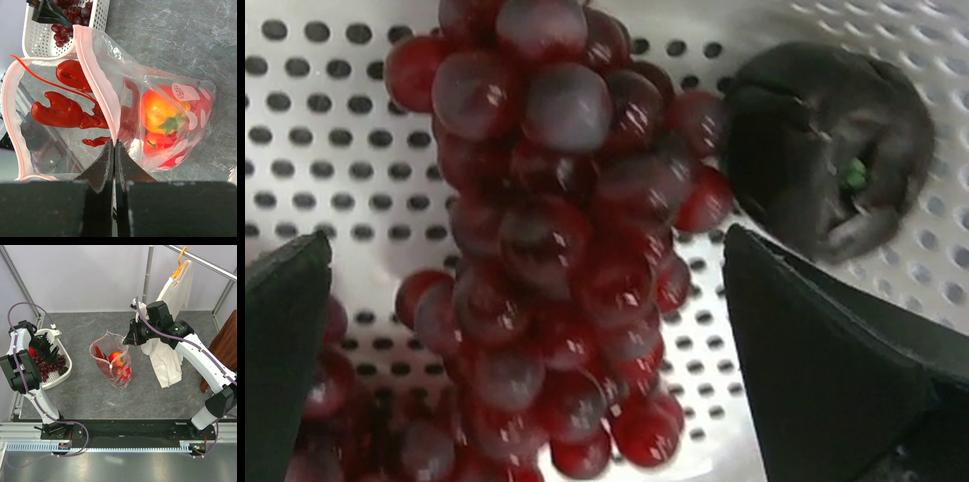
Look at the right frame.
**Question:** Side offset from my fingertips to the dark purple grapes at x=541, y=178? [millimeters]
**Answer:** 4 millimetres to the right.

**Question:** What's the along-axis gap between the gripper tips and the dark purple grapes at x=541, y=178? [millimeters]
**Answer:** About 17 millimetres.

